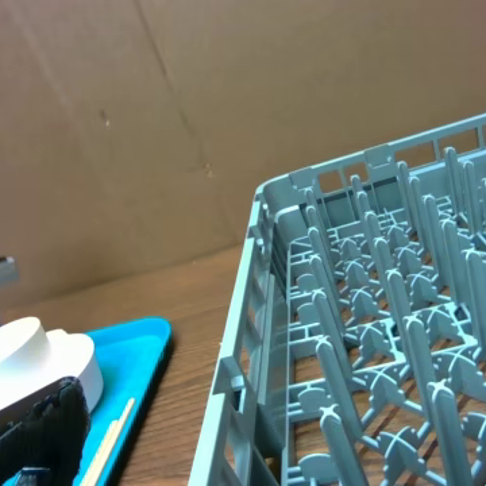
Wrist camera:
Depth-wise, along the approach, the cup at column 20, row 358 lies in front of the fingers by 22 cm.
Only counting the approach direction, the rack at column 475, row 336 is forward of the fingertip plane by 18 cm.
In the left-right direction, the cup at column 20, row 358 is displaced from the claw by 23 cm to the left.
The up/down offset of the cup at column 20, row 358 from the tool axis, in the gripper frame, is 17 cm down.
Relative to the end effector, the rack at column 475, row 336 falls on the right.
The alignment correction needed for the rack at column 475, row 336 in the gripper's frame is 13 cm to the right and 12 cm down.
